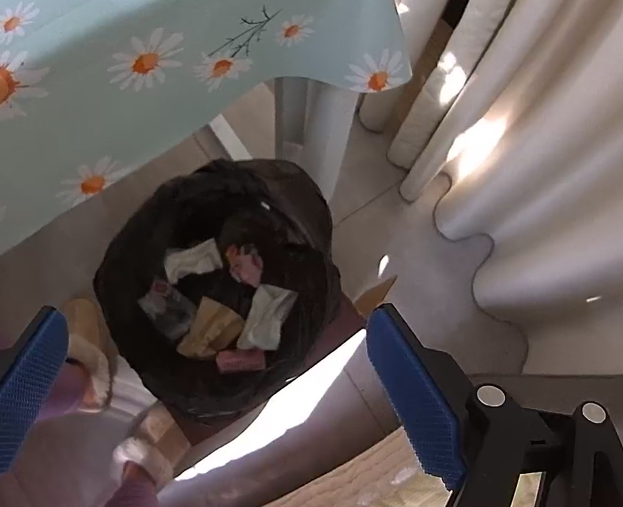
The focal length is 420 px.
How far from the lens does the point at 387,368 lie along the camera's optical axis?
10.8 centimetres

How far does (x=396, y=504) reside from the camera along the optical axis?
493 mm

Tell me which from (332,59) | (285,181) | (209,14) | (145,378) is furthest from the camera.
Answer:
(285,181)

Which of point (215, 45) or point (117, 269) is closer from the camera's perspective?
point (215, 45)

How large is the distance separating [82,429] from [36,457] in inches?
6.01

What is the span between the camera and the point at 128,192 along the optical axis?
0.897 m

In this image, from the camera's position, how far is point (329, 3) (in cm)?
29.0

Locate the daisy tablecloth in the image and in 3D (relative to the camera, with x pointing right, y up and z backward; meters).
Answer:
(86, 33), at (-0.122, 0.124, -0.185)

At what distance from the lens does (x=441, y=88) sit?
0.712m

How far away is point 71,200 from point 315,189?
27.2cm

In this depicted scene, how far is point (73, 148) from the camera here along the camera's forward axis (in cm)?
26.0

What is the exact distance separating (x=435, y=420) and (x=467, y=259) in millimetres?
960

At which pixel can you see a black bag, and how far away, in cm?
(146, 229), 44.9 cm

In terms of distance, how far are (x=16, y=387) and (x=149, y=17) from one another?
0.217 meters

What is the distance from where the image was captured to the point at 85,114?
23.9 cm

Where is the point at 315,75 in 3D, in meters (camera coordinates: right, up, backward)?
(0.009, 0.168, -0.374)

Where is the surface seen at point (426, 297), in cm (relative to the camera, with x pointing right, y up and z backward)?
(26.6, -10.3, -93.3)

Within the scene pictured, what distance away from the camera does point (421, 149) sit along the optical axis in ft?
2.931

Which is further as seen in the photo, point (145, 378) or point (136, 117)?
point (145, 378)
